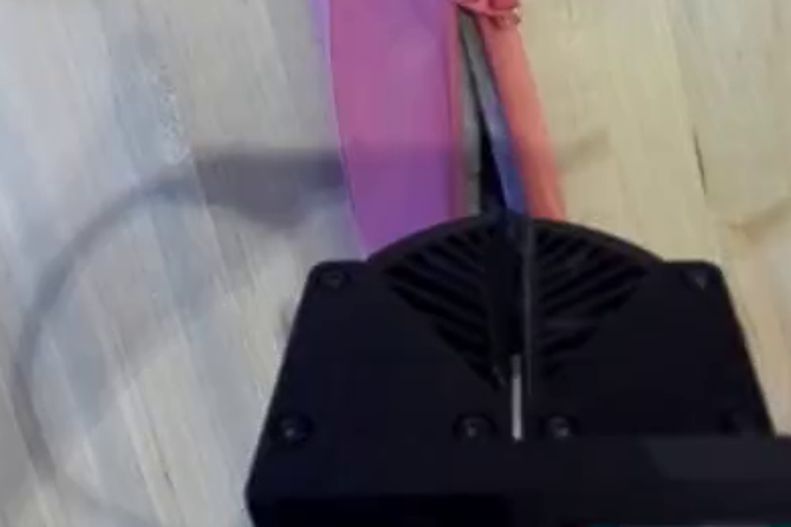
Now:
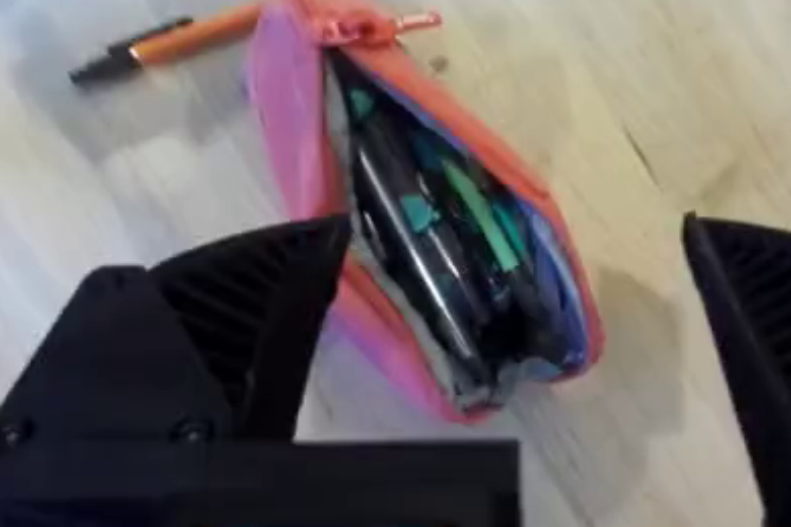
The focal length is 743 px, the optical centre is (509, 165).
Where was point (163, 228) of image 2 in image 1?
[155, 76]
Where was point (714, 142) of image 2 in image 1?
[775, 173]
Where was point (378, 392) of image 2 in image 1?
hidden
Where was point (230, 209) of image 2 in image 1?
[241, 82]
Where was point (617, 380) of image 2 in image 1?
hidden
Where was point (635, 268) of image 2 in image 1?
hidden
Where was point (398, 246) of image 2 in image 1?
moved
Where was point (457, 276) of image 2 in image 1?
hidden
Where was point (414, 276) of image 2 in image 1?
moved
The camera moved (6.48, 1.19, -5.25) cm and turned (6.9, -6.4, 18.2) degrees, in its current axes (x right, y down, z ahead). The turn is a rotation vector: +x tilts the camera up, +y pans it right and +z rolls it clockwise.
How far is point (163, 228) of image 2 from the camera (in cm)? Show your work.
In image 1: (155, 76)
Lens distortion: small
With the camera's turn undone = (155, 76) rotated by (-6.9, 6.4, -18.2) degrees = (255, 264)
Disparity in x = 255 - 163 = 92 px
Pixels from centre = 255 - 509 = -254 px
Depth = (focal length * move right - pixels from centre * move ahead) / disparity = (743 * 6.48 - (-254) * (-5.25)) / 92 = (4814.64 - 1333.5) / 92 = 3481.14 / 92 = 37.8 cm
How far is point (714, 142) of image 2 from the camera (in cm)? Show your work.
In image 1: (775, 173)
Lens distortion: small
With the camera's turn undone = (775, 173) rotated by (-6.9, 6.4, -18.2) degrees = (875, 162)
Disparity in x = 875 - 714 = 161 px
Pixels from centre = 875 - 509 = 366 px
Depth = (focal length * move right - pixels from centre * move ahead) / disparity = (743 * 6.48 - 366 * (-5.25)) / 161 = (4814.64 - (-1921.5)) / 161 = 6736.14 / 161 = 41.8 cm
